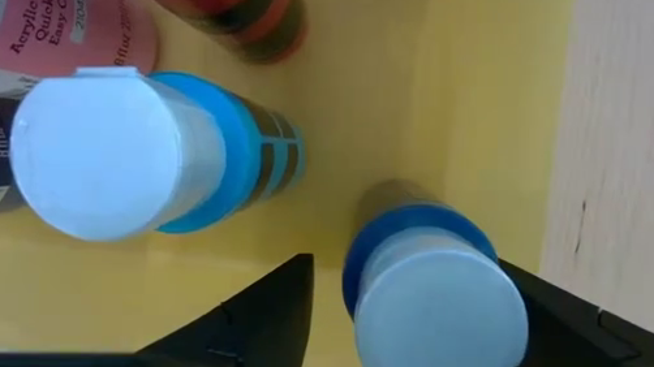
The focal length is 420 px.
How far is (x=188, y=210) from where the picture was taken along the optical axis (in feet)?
0.252

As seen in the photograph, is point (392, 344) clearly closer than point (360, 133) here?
Yes

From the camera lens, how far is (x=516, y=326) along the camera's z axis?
0.060 metres

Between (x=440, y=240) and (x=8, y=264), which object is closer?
(x=440, y=240)

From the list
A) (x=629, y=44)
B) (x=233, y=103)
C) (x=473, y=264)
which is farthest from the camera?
(x=629, y=44)

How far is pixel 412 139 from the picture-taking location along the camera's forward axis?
6.30 inches

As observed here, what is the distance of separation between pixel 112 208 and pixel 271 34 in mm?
84

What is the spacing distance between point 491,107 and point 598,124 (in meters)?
0.041

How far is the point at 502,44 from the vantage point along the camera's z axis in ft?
0.506

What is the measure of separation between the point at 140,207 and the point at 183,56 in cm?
11.6

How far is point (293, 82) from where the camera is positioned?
0.162 meters

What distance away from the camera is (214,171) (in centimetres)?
7.7

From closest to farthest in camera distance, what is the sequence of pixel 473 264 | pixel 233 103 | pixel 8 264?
pixel 473 264
pixel 233 103
pixel 8 264

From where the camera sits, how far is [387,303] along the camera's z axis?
0.061 m

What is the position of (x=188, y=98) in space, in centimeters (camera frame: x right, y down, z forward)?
(-2.4, -1.5, 7.5)

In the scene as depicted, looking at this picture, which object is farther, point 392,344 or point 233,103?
point 233,103

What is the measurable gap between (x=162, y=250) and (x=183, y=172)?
0.119 metres

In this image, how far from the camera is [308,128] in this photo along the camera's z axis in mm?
163

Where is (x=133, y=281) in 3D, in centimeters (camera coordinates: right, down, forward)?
(-7.8, 4.0, 17.5)

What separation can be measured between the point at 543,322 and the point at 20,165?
89mm

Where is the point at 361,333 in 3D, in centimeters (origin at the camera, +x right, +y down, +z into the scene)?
(0.5, 2.3, 6.3)

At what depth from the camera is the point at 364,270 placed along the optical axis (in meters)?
0.079

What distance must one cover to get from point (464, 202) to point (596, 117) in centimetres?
5.9
